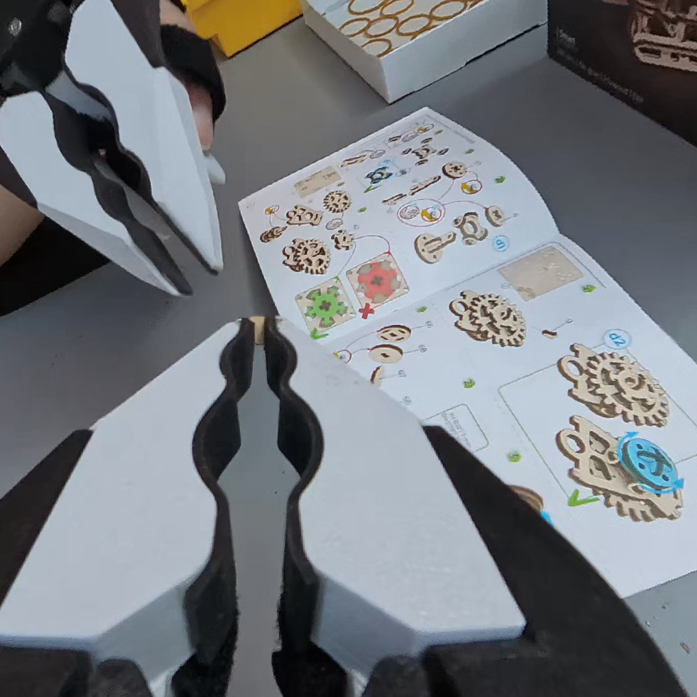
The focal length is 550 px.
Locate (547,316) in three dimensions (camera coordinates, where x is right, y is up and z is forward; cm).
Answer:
(8.4, 1.3, 26.1)

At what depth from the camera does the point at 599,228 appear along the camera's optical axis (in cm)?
28.8

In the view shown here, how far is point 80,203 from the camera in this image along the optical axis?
6.86 inches

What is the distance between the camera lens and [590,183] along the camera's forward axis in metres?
0.307

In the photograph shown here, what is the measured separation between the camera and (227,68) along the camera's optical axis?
514 millimetres

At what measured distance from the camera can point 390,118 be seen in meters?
0.394

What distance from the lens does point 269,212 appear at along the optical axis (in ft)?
1.172

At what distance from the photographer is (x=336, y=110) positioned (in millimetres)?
418

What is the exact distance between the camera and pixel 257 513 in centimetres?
24.0

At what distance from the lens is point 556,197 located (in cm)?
30.7
